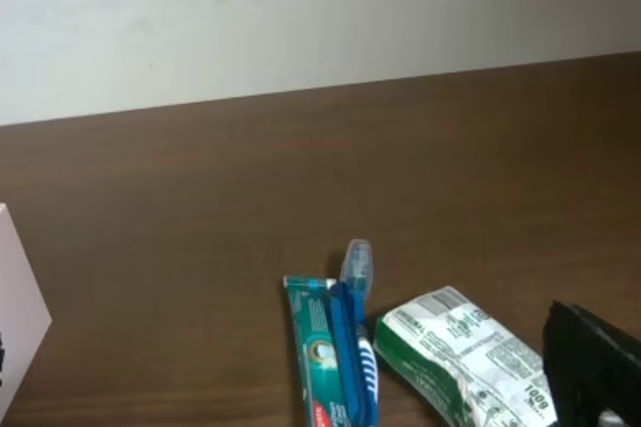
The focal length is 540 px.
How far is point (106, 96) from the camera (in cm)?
61.9
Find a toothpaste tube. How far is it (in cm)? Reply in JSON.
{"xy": [308, 289], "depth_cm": 32.8}
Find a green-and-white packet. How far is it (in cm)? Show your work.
Pixel: (452, 351)
Opposite edges: (439, 409), (513, 335)
Apparent size = sqrt((513 - 439)**2 + (409 - 335)**2) = 105 px
Actual size ~ 5.1 cm
Distance from the camera = focal length * actual size / apparent size = 540 * 5.1 / 105 = 26.2 cm
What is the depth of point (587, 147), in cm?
45.9
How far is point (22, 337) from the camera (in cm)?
30.4
